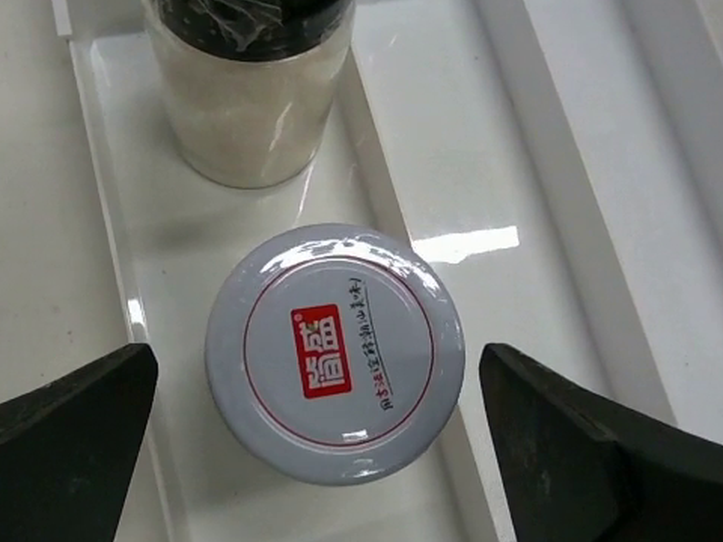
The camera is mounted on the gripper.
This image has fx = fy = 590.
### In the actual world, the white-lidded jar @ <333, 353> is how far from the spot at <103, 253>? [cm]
Somewhere around 13.4 cm.

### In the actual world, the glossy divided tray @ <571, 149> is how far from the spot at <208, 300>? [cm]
Somewhere around 16.0 cm.

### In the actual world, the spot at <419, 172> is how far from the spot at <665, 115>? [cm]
Somewhere around 13.1 cm.

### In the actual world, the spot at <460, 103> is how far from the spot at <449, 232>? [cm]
Somewhere around 6.3 cm.

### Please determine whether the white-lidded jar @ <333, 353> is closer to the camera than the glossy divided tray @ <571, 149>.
Yes

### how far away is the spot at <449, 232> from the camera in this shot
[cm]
25.5 cm.

